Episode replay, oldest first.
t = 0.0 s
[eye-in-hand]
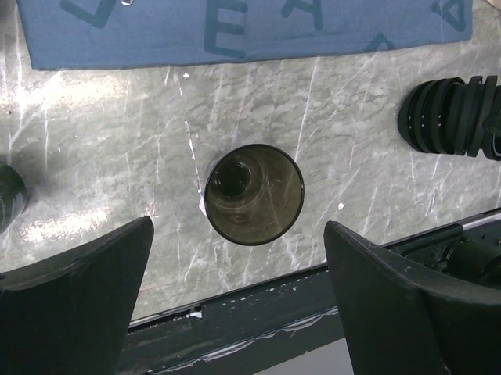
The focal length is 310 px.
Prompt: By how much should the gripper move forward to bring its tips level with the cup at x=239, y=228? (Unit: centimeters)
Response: 7.4 cm

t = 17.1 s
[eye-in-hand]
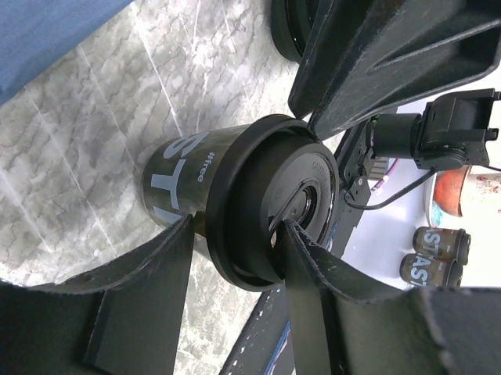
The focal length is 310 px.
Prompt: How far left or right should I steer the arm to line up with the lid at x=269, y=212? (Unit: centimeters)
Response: 1.4 cm to the right

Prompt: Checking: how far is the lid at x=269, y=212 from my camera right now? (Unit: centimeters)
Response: 12.9 cm

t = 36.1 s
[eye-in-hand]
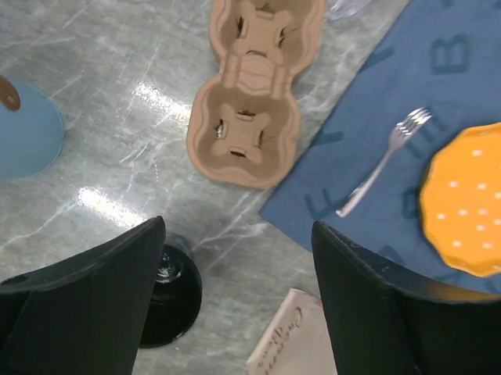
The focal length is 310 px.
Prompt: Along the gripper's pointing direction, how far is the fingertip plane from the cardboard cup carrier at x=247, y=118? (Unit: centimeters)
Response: 18.9 cm

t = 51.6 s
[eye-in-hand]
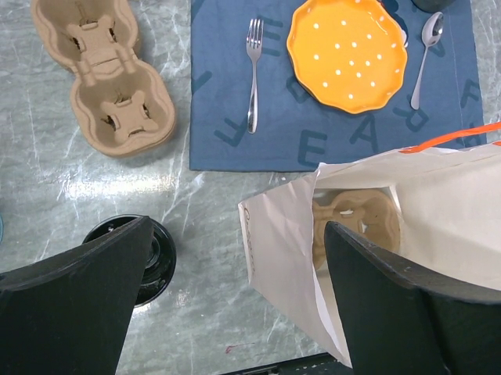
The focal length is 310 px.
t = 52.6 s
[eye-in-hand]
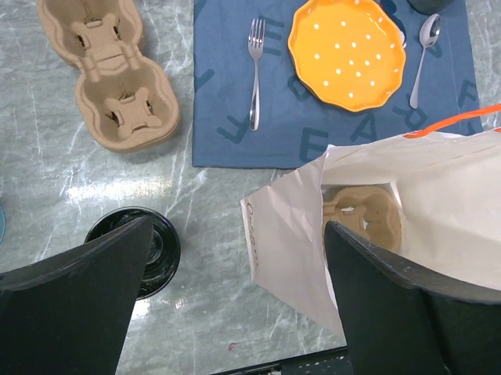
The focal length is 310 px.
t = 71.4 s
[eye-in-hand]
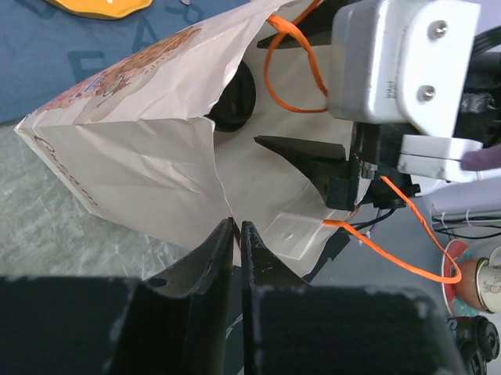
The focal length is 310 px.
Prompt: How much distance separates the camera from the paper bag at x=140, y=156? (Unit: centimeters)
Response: 17.5 cm

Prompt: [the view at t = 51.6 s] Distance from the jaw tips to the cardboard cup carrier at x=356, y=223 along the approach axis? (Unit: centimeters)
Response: 16.9 cm

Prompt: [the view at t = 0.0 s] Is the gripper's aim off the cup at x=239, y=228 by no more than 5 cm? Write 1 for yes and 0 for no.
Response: 0

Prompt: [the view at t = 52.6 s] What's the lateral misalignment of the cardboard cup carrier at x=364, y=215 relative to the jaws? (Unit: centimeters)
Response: 17.4 cm to the right

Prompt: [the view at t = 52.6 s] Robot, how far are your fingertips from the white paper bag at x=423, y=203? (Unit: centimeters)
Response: 32.5 cm

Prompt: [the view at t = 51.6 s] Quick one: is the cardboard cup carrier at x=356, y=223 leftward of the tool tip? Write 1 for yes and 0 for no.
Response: 0

